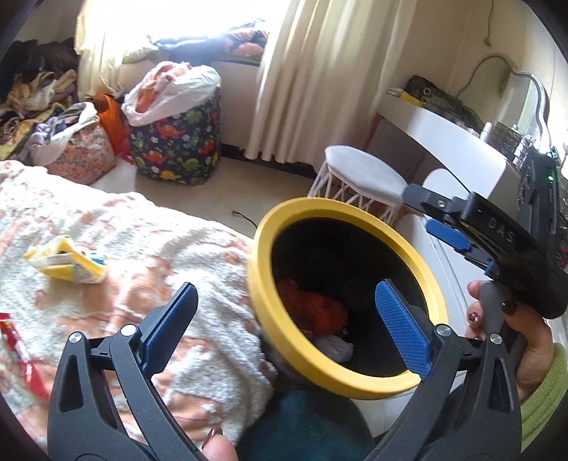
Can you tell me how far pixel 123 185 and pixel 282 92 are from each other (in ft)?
3.236

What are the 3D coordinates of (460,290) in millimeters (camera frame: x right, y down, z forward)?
(441, 160, 393)

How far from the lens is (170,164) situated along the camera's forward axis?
0.948 meters

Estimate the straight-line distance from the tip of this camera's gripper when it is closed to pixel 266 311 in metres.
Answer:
0.039

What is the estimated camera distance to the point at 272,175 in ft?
4.412

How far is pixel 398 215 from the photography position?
77.0 cm

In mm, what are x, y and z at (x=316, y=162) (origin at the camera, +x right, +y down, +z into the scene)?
(200, -388, 1305)

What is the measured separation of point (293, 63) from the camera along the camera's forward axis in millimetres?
858

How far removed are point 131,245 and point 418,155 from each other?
152.1 cm

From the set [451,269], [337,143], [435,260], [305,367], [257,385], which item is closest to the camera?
[305,367]

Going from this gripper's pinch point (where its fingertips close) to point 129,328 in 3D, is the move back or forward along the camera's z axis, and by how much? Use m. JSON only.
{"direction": "back", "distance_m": 0.069}

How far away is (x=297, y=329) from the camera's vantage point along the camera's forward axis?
0.488ft

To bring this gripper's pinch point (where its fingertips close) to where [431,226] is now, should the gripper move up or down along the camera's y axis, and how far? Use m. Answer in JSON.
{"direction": "up", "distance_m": 0.034}

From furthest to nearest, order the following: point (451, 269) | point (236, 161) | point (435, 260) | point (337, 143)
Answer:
point (236, 161) > point (337, 143) > point (435, 260) > point (451, 269)

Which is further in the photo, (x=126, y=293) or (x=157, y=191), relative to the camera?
(x=157, y=191)

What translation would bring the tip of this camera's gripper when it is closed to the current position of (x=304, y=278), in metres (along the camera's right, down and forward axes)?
(0.037, 0.058, 0.249)

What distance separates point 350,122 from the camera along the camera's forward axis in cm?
105.1

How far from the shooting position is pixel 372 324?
321mm

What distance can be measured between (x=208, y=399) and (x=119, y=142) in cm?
158.5

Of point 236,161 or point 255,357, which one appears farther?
point 236,161

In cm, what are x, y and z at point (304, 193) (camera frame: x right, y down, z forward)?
(12.3, -19.0, 128.7)

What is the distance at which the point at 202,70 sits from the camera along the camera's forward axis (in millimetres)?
801

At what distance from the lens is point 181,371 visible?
0.134 m

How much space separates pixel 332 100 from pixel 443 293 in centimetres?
104.8

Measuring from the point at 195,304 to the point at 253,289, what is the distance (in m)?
0.074

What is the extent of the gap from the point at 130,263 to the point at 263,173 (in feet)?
3.912

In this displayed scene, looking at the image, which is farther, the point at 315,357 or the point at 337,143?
the point at 337,143
